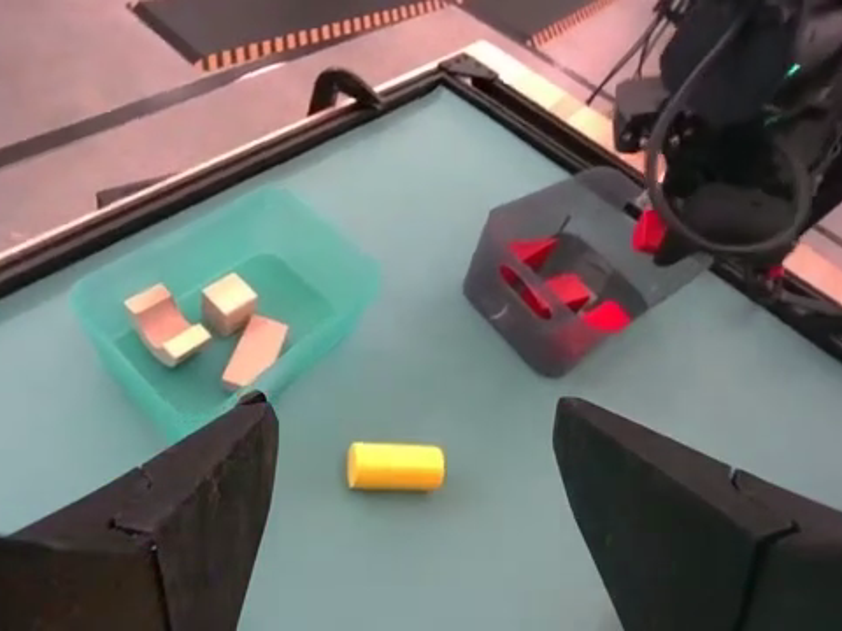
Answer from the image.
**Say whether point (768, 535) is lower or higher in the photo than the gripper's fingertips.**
lower

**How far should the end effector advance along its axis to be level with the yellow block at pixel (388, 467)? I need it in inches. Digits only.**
8.6

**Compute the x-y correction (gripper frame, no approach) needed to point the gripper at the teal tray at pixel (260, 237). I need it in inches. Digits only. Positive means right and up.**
(-4.0, -1.7)

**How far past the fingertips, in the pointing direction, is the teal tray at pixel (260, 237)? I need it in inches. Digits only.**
14.9

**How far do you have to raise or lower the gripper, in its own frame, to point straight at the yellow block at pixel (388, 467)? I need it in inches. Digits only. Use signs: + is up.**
-6.3

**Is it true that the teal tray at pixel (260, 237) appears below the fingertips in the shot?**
no

